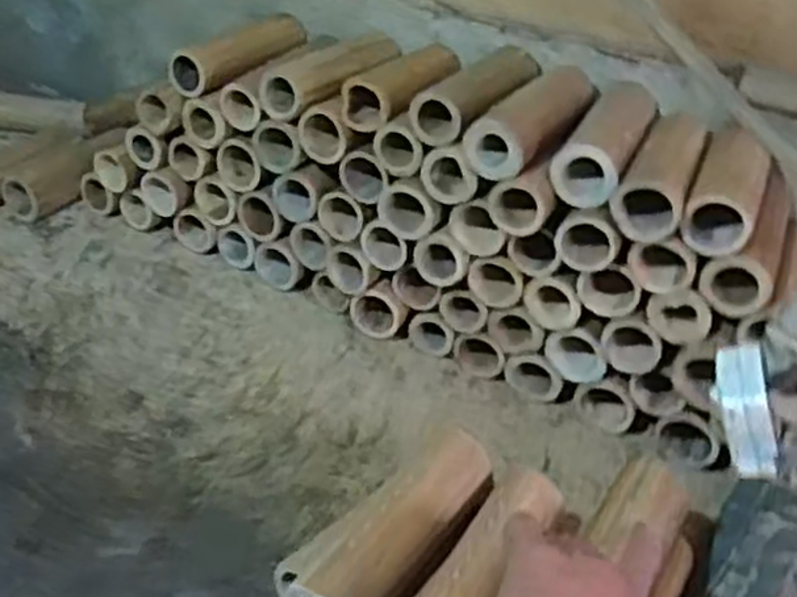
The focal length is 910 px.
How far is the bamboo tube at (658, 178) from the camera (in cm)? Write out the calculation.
Edges: (698, 120), (629, 239)
Physical size: about 12.2 cm
Size in the image = sqrt((698 - 629)^2 + (239 - 120)^2) = 138 px
Distance = focal length * physical size / size in the image = 910 * 12.2 / 138 = 80.4 cm
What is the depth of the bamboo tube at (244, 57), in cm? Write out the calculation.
Edges: (169, 82), (302, 25)
Physical size: about 15.8 cm
Size in the image = sqrt((302 - 169)^2 + (82 - 25)^2) = 145 px
Distance = focal length * physical size / size in the image = 910 * 15.8 / 145 = 99.2 cm
